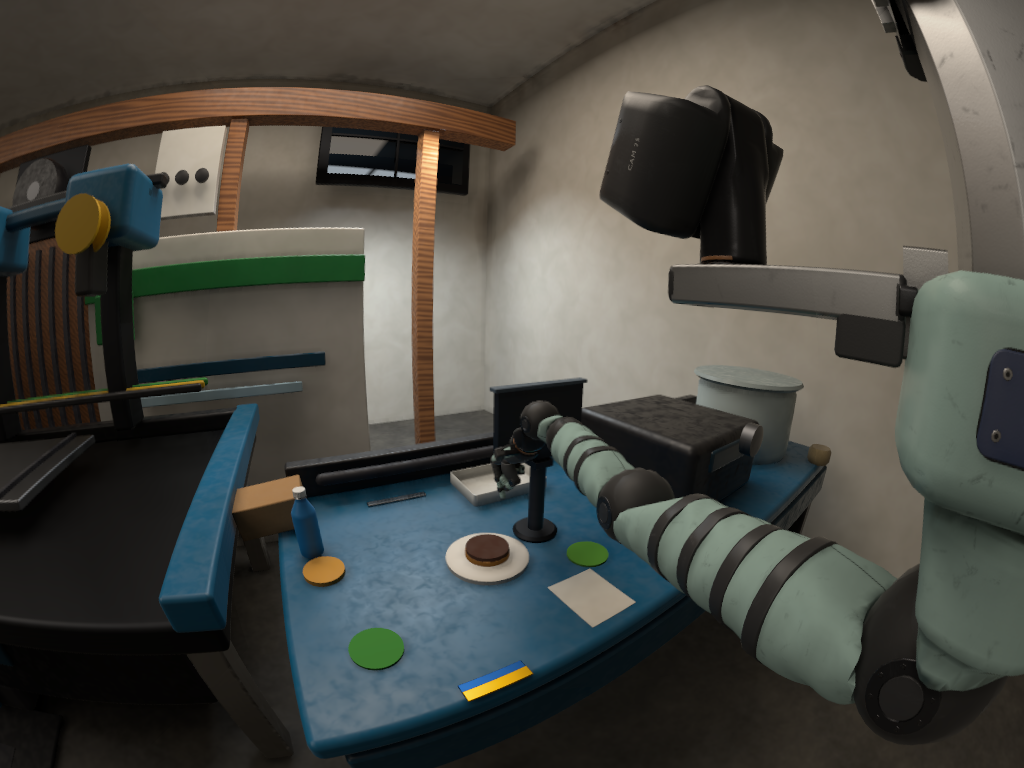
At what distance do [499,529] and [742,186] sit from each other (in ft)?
3.41

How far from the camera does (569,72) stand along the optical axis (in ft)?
10.49

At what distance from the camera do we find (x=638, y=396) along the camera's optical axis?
10.122 feet

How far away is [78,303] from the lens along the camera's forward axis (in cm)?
166.8

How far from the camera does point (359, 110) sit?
2667 millimetres

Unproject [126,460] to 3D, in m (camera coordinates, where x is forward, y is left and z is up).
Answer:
(1.122, 1.740, -0.345)

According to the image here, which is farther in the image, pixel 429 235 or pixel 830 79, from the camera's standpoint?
pixel 429 235

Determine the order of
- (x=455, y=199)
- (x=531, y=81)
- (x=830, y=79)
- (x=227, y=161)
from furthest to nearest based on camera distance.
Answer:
(x=455, y=199) > (x=531, y=81) > (x=227, y=161) > (x=830, y=79)

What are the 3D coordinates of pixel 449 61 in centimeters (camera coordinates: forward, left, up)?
(336.6, 71.7, 369.8)

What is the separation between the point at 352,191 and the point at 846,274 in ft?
16.05

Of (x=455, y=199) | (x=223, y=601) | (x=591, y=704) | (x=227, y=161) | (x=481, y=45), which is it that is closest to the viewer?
(x=223, y=601)

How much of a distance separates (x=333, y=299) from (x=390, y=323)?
2540 millimetres

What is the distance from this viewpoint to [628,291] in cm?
306.1

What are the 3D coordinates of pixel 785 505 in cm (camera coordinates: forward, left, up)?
(114.6, -100.9, -44.8)

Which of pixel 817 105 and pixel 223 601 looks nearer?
pixel 223 601

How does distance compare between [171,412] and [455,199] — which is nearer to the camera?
[171,412]

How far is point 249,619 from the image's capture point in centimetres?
140.8

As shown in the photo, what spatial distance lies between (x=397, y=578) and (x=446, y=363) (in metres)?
4.35

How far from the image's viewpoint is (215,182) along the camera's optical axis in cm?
217.7

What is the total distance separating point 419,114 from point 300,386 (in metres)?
2.70

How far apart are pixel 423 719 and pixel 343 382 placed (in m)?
2.03

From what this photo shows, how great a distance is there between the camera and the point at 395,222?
433.6 cm

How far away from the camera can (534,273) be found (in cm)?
416.9
